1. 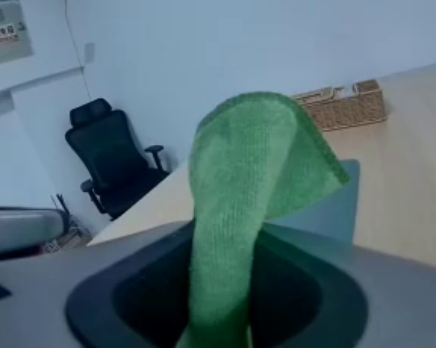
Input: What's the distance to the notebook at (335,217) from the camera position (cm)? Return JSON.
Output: {"answer_cm": 34.2}
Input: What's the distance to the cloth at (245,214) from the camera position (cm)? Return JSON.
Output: {"answer_cm": 9.5}
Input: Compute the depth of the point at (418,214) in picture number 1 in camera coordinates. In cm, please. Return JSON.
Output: {"answer_cm": 27.5}
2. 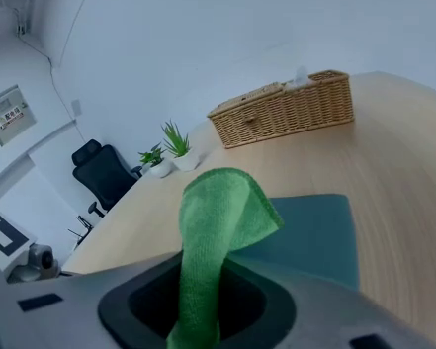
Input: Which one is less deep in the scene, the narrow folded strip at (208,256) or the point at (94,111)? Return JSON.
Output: {"answer": "narrow folded strip at (208,256)"}
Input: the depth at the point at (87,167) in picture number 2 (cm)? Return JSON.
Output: {"answer_cm": 124.6}
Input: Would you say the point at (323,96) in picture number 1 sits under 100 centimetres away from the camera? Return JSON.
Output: {"answer": true}
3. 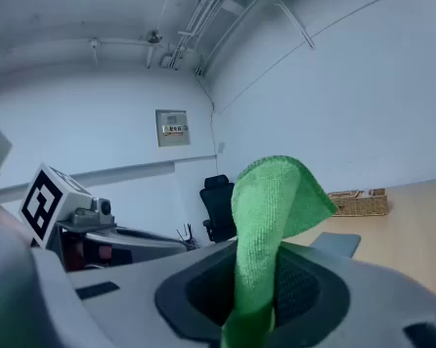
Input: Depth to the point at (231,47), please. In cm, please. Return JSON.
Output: {"answer_cm": 181.9}
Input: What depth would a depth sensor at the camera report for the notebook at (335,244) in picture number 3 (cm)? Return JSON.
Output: {"answer_cm": 35.4}
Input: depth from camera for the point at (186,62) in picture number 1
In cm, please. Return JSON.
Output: {"answer_cm": 132.8}
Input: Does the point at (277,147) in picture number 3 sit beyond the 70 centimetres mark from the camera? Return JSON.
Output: {"answer": true}
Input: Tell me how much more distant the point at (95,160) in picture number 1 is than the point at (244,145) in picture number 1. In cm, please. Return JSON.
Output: {"answer_cm": 163.8}
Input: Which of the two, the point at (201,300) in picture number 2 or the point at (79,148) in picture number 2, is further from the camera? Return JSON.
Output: {"answer": "point at (79,148) in picture number 2"}
